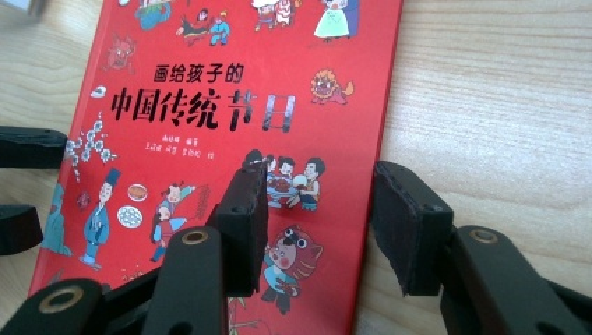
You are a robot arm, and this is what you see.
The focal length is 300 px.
Q1. Depth-wise, which is further back, the red book at column 231, row 84 or point column 471, row 41? Reply in plain English.
A1. Between the red book at column 231, row 84 and point column 471, row 41, the one lying at greater depth is the red book at column 231, row 84.

Q2. Can you estimate how far point column 111, row 278 is from the red book at column 231, row 84? Use centimeters. Reply in plain English.
A2. The 3D distance between the red book at column 231, row 84 and point column 111, row 278 comes to 10.2 cm.

Q3. What distance is there between point column 243, row 42 and point column 264, row 275? Use centimeters. Reply in plain English.
A3. The distance separating point column 243, row 42 and point column 264, row 275 is roughly 10.0 cm.

Q4. What depth does the camera see point column 243, row 42 at? Use centimeters. Reply in plain English.
A4. The estimated depth of point column 243, row 42 from the camera is 13.6 cm.

Q5. Assess if point column 111, row 278 is at a larger distance from the camera than point column 76, row 224.
A5. nope

